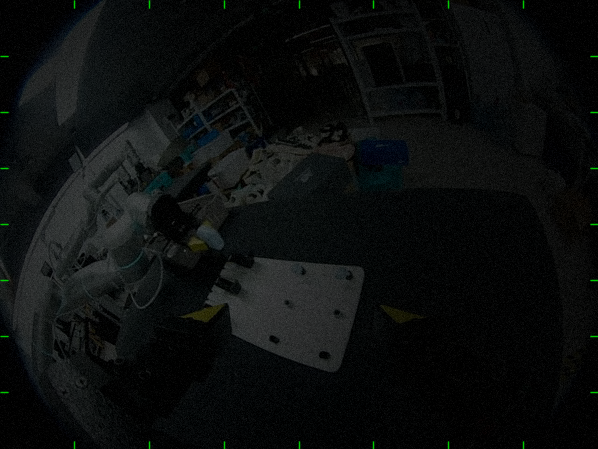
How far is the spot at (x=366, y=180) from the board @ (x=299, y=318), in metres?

1.079

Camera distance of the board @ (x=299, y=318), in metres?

0.269

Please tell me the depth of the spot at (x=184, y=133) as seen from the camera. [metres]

3.613

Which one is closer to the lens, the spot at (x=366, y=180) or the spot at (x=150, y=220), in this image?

spot at (x=150, y=220)

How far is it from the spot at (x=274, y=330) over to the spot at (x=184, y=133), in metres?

5.042

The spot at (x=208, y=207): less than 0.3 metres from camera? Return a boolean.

False

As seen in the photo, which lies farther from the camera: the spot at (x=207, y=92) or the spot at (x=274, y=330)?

spot at (x=207, y=92)

